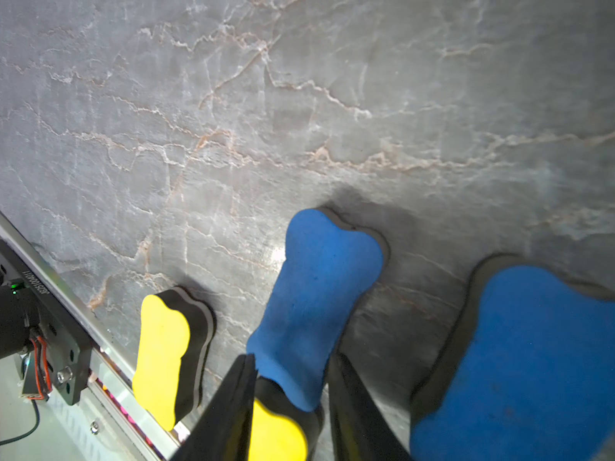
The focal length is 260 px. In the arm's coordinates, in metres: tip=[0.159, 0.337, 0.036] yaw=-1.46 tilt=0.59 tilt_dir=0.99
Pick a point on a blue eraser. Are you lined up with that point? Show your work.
Blue eraser: at (317, 279)
Where the gripper would land: (290, 371)
Offset right in the image: about 0.009 m
Offset up in the image: about 0.033 m
Image right, in the arm's axes = (cos(yaw), sin(yaw)) = (cos(-1.46), sin(-1.46)) = (0.111, -0.994)
Image up, in the arm's axes = (-sin(yaw), cos(yaw)) = (0.994, 0.111)
Move = offset right * image right + offset up * image up = 0.009 * (0.111, -0.994) + 0.033 * (0.994, 0.111) = (0.034, -0.005) m
New position = tip + move = (0.159, 0.337) + (0.034, -0.005) = (0.193, 0.332) m
Distance to move = sqrt(0.034^2 + (-0.005)^2) = 0.034 m
Lined up (within 0.02 m)? 0.034 >= 0.02, so no
